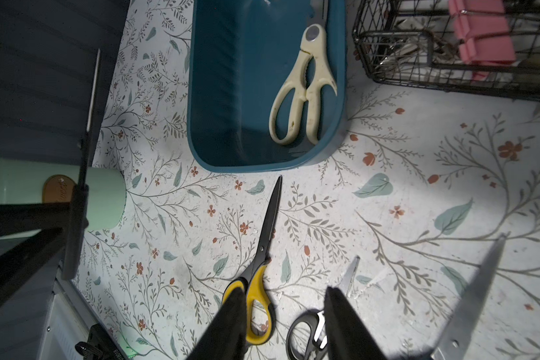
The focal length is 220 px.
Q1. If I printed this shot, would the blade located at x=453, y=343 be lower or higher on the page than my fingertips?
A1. Lower.

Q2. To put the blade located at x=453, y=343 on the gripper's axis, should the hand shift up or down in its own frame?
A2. Down.

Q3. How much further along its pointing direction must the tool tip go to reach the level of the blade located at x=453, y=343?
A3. 0.030 m.

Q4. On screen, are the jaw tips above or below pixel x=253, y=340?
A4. Above.

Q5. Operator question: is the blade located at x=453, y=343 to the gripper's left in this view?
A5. No.

